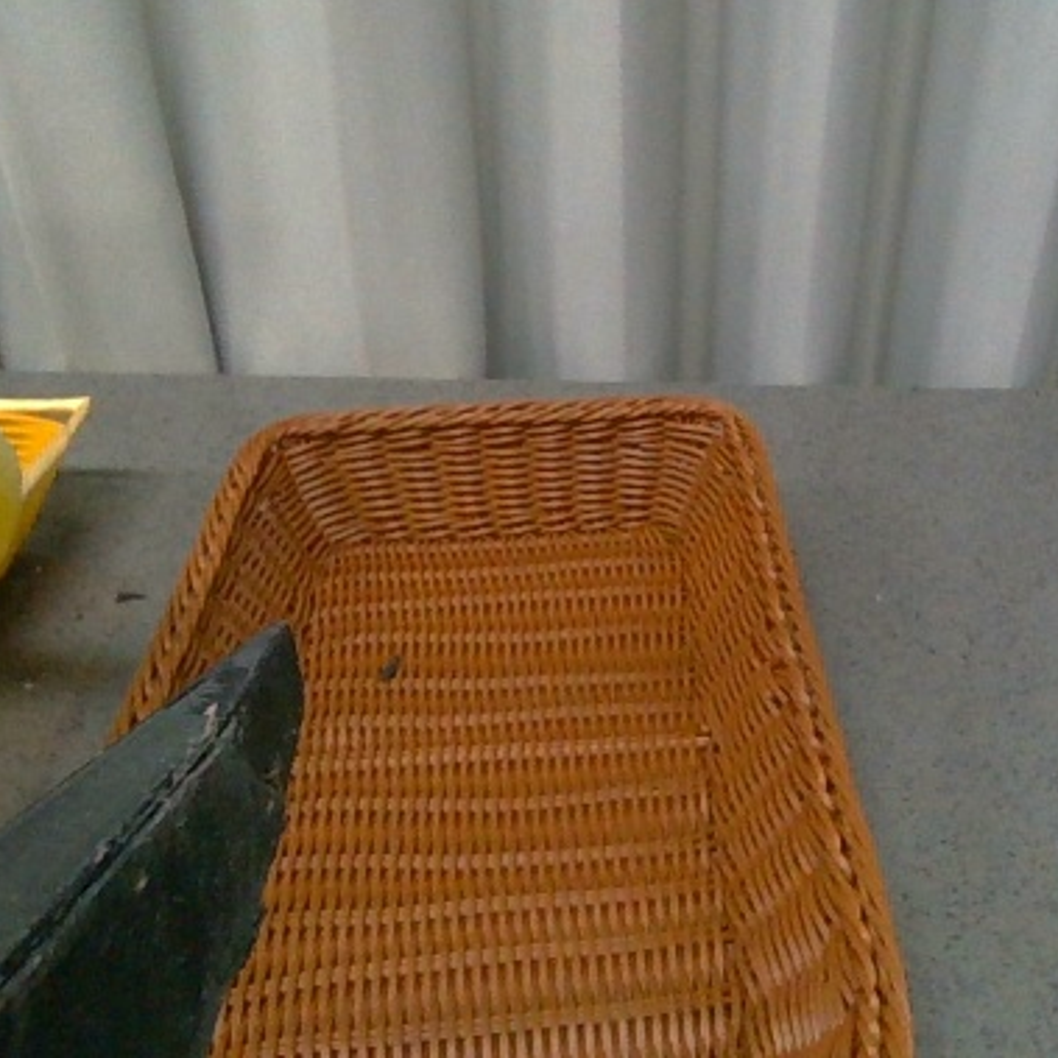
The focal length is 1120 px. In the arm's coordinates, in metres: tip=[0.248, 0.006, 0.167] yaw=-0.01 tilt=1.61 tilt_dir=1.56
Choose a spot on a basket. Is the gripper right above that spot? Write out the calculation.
Basket: pixel (579, 836)
Going straight down, the gripper lands: below the image
Offset right in the image ~ -0.036 m
Offset up in the image ~ 0.201 m
Image right, in the arm's axes = (cos(yaw), sin(yaw)) = (cos(-0.01), sin(-0.01)) = (1.000, -0.010)
Image up, in the arm's axes = (-sin(yaw), cos(yaw)) = (0.010, 1.000)
Move = offset right * image right + offset up * image up = -0.036 * (1.000, -0.010) + 0.201 * (0.010, 1.000) = (-0.034, 0.201) m
New position = tip + move = (0.248, 0.006) + (-0.034, 0.201) = (0.214, 0.207) m
Distance to move = sqrt((-0.034)**2 + 0.201**2) = 0.204 m
Lined up (within 0.02 m)? 0.204 >= 0.02, so no
